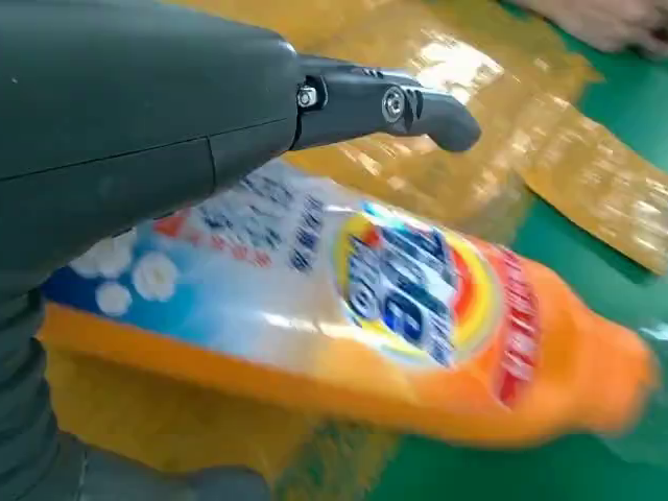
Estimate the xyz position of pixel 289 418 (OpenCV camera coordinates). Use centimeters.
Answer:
(-1.9, 7.4, 19.9)

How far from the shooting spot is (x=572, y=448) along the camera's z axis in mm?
227

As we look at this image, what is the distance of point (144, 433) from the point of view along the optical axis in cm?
18.1

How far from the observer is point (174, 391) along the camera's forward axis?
193 mm

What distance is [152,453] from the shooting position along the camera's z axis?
17.8 cm

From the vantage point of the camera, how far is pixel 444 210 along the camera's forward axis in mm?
278

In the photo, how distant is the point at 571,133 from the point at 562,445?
24.4 cm

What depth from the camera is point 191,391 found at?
0.195 metres

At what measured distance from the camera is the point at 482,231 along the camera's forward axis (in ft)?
0.922

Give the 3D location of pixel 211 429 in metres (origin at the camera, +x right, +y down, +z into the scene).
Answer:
(-0.051, 0.075, 0.188)

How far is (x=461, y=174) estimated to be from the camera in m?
0.295

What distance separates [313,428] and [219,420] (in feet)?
0.133

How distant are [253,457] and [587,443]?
176 mm

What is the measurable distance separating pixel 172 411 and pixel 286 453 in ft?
0.166
